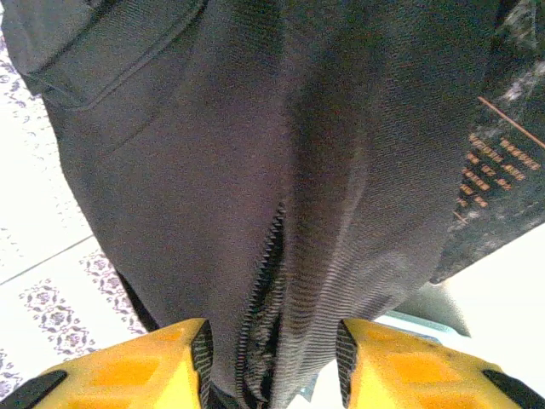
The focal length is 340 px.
**Question:** In terms of distance to the camera, which is greater: the point at (19, 175) or the point at (495, 33)?
**Answer:** The point at (19, 175).

**Question:** When you look at this picture and think about how far things are from the camera, which would you say is nearer, the point at (273, 15) or the point at (136, 167)?
**Answer:** The point at (273, 15).

**Question:** At what distance from the camera does the point at (462, 261) appear, in mm?
**Answer:** Roughly 196 millimeters.

**Question:** What distance separates the point at (226, 43) from the point at (462, 261), in mm?
**Answer:** Roughly 177 millimeters.

**Question:** For this image, determine the depth of the point at (226, 43). Measure in mm.
**Answer:** Roughly 155 millimeters.

**Question:** Please tell me the depth of the point at (82, 343) as seen from the camera. Measure in mm.
**Answer:** Roughly 726 millimeters.

